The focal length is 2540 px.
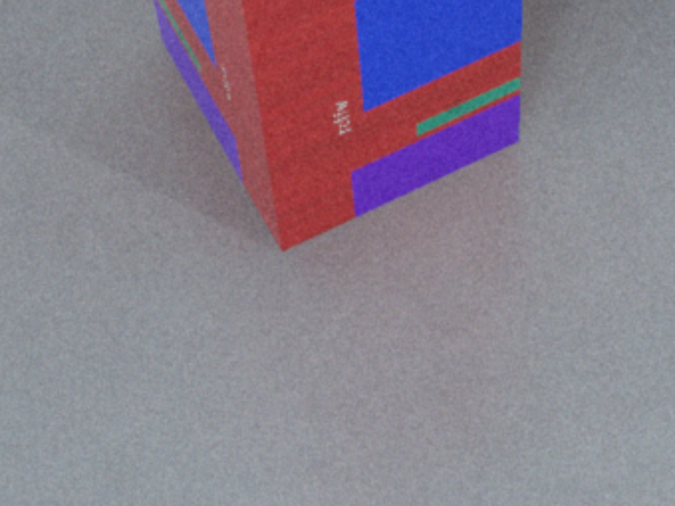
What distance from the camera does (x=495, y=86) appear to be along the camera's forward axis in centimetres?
60.9

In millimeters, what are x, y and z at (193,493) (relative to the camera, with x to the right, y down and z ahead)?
(-34, 57, 601)

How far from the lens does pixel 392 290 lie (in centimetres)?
62.2

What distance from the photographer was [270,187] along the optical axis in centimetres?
59.9

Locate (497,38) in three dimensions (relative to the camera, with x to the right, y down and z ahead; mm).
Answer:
(37, -50, 590)

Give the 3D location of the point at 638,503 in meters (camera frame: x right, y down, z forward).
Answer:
(0.071, 0.059, 0.593)

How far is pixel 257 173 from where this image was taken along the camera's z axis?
609 mm

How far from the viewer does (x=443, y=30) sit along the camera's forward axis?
1.889ft

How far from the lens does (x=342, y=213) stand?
24.64 inches

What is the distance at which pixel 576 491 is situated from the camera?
595 mm

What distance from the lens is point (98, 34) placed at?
661 millimetres

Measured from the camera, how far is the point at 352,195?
62.1 centimetres
